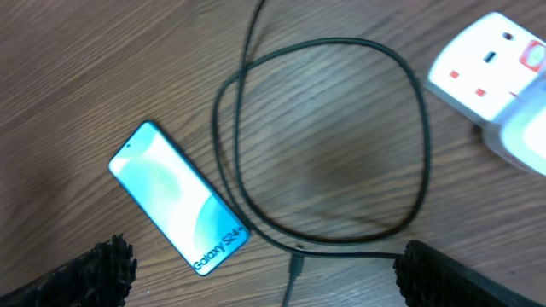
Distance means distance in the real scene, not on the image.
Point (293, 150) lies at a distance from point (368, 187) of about 2.9 inches.
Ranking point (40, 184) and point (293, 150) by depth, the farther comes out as point (40, 184).
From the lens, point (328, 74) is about 9.6 inches away.
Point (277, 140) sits 10.2 inches from the camera.
